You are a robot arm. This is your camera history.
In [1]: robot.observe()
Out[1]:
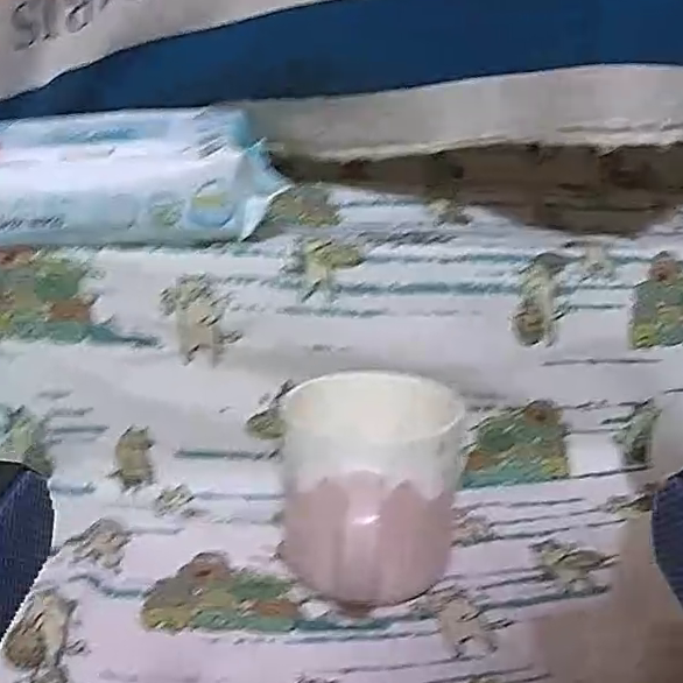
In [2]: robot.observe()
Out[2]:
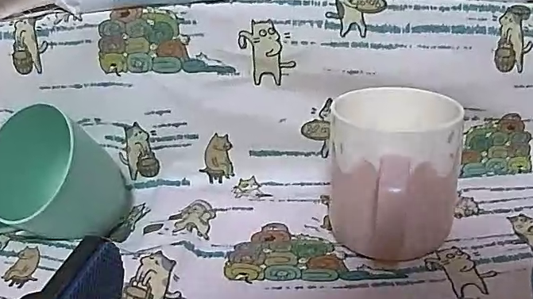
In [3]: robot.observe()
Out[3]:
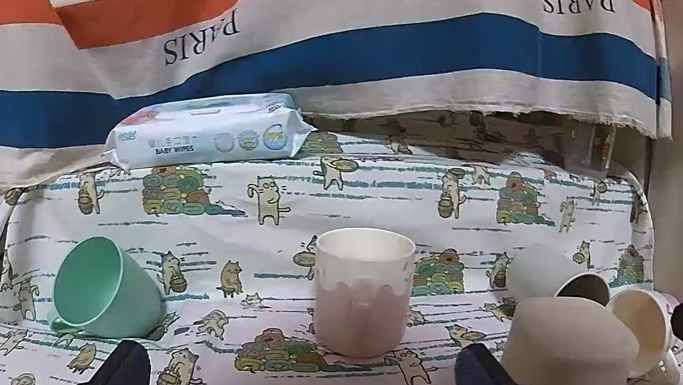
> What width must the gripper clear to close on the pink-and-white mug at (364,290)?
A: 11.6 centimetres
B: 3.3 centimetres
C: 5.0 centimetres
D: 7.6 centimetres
D: 7.6 centimetres
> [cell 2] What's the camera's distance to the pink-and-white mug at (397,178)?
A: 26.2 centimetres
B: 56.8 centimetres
A: 26.2 centimetres
